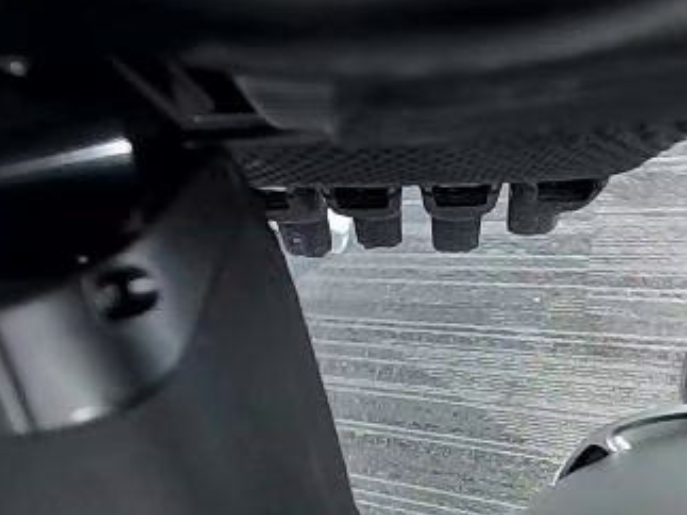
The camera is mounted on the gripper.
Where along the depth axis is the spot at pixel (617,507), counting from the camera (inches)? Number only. 2.6
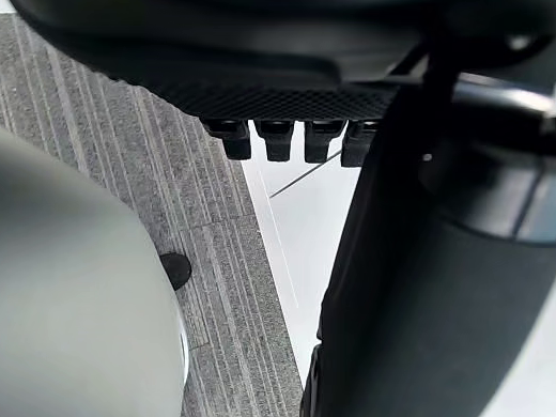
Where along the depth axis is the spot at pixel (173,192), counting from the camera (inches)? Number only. 24.4
